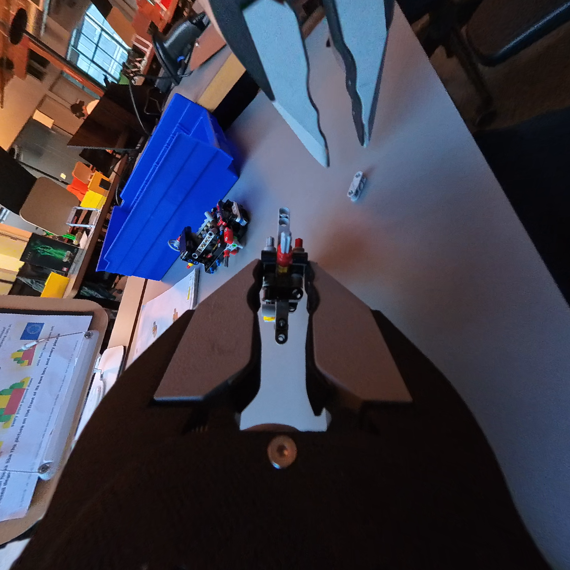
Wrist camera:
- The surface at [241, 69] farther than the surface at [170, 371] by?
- 13.1 inches.
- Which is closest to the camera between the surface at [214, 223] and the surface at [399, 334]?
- The surface at [399, 334] is nearer the lens.
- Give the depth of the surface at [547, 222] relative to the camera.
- The surface at [547, 222] sits about 4.9 inches away.
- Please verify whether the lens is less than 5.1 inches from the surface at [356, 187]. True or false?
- false
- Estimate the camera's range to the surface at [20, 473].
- 12.9 inches from the camera.
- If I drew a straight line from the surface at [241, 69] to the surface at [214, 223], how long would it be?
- Roughly 11.5 inches in a straight line.
